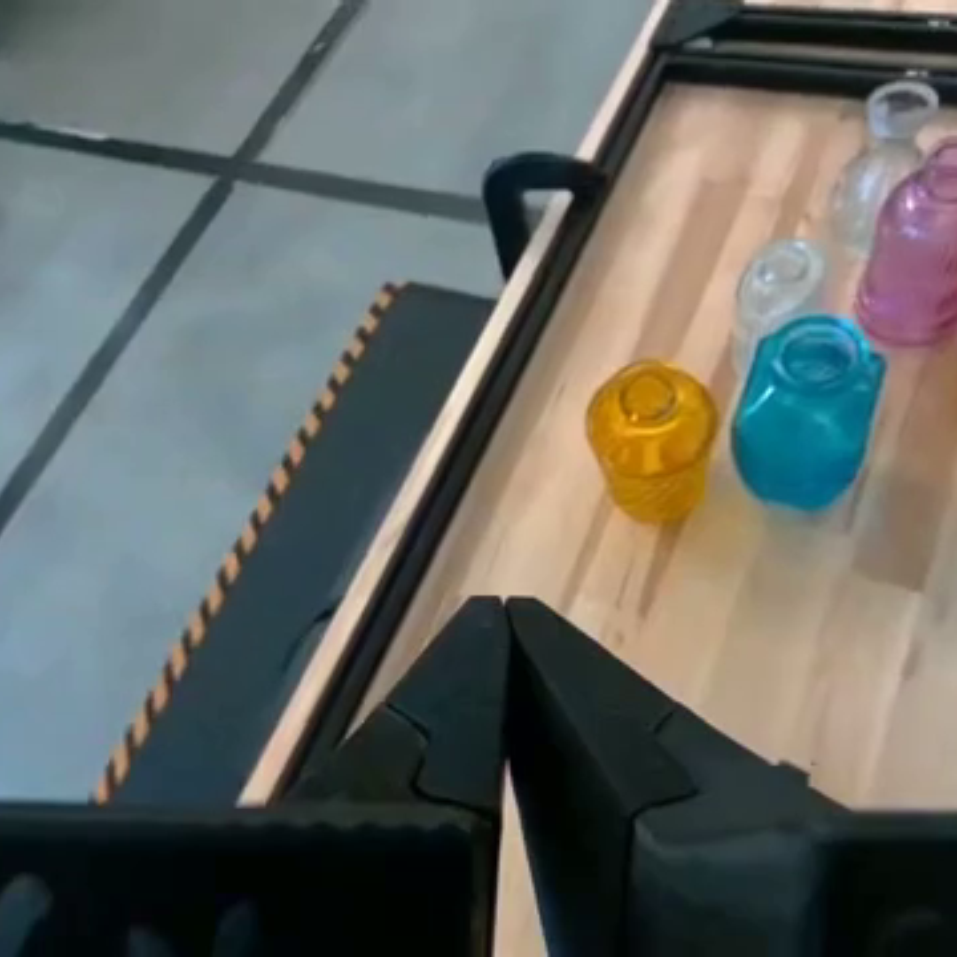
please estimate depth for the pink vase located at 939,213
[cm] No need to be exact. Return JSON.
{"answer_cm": 47}

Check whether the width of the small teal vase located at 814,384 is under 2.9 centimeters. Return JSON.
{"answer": false}

